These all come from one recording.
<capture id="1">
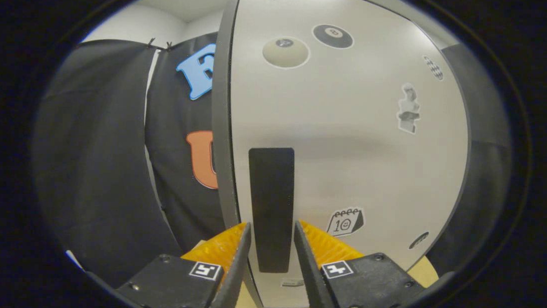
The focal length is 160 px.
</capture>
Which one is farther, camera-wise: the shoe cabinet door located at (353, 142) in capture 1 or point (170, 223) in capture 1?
point (170, 223) in capture 1
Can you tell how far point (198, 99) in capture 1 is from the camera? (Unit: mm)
731
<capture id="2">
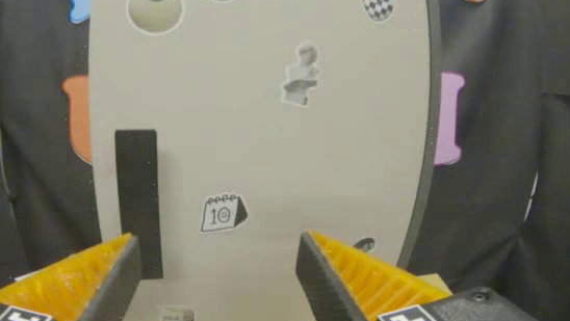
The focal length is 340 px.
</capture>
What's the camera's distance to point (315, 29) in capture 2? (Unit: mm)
290
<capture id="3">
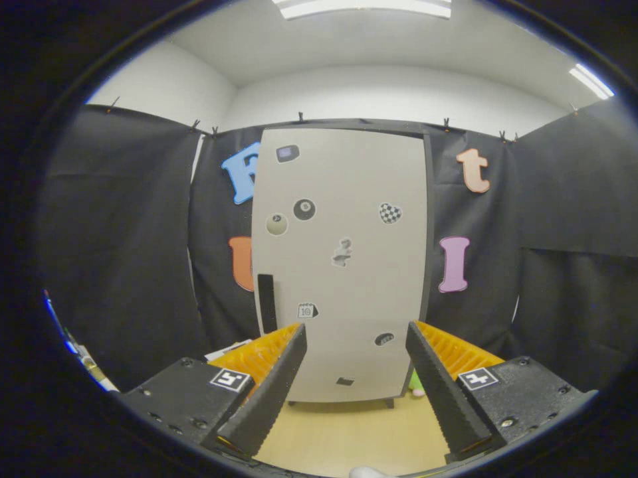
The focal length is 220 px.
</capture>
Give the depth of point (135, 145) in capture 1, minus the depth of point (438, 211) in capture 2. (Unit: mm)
-397
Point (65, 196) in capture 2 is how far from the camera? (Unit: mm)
1027
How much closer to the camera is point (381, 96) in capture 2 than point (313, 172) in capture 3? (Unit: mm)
62
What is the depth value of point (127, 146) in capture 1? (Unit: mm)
608
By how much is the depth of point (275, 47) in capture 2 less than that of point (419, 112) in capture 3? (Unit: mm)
713
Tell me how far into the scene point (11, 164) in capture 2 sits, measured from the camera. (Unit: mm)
981
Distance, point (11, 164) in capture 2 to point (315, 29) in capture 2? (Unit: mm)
1261
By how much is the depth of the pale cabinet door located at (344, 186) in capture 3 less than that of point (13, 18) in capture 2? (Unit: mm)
452
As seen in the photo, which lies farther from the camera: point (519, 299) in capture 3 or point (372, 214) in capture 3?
point (519, 299) in capture 3
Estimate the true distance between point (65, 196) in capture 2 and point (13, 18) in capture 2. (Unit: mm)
824
